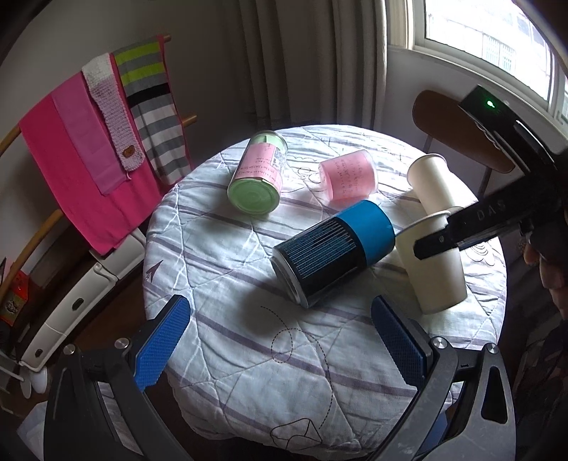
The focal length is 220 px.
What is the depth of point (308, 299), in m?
0.171
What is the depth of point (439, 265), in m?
0.152
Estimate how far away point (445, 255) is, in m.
0.150
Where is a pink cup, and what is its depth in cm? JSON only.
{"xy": [350, 175], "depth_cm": 25.6}
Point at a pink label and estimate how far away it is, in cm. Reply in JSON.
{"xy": [263, 159], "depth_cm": 26.8}
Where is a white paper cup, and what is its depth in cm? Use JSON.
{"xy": [436, 277], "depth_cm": 15.3}
